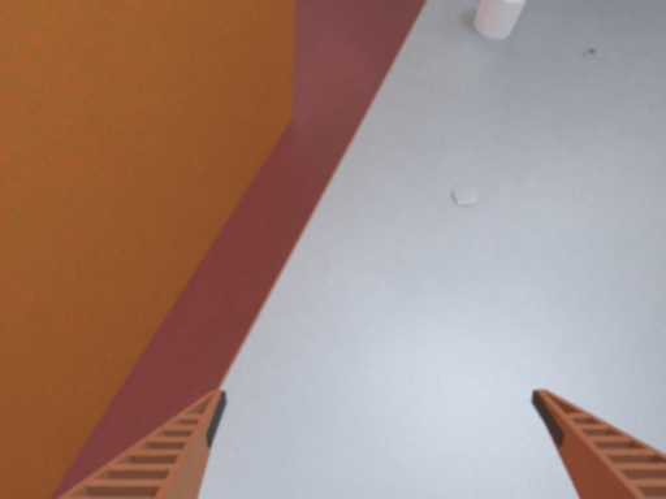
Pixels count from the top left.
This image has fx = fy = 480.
what is distance of the spot at (139, 39) to the camera
Measure in cm.
Answer:
62.1cm
Find the depth of the cylinder at (497, 17). Measure in cm.
Answer:
47.4cm
Can you estimate how far the spot at (389, 446) is from the cylinder at (497, 17)? Measure in cm.
Answer:
41.1cm
Find the depth of the spot at (60, 98). Measure in cm.
Answer:
53.4cm
In this picture, how far from the camera is the spot at (489, 443)? Measure in cm.
Answer:
30.9cm
How much farther than the spot at (389, 446) is the spot at (69, 478) from the camera? Measure in cm.
Answer:
61.2cm
Give an estimate of the distance between the spot at (60, 98) and the spot at (325, 117). Measure in cm.
Answer:
92.8cm
